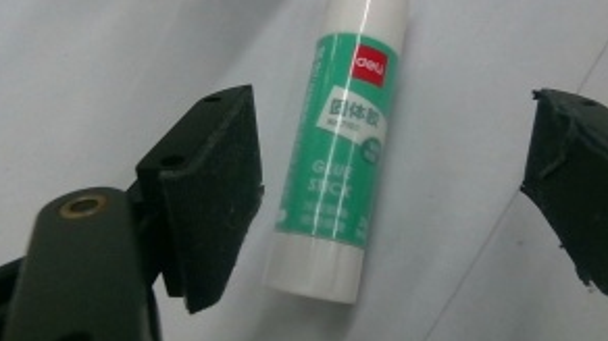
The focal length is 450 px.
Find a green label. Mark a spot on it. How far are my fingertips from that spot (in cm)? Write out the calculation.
Where the fingertips would meet: at (384, 142), depth ≈ 10.8 cm
Green label: at (344, 136), depth ≈ 11.8 cm
Forward = object depth - fingertip depth = 11.8 - 10.8 = 1.0 cm
Right of the fingertips ≈ -1.0 cm
Down from the fingertips ≈ -0.2 cm
Distance = √(forward² + right² + down²) = √(1.0² + (-1.0)² + (-0.2)²) = 1.4 cm
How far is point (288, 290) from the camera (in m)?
0.108
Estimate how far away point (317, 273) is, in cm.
10.9
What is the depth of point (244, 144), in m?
0.100
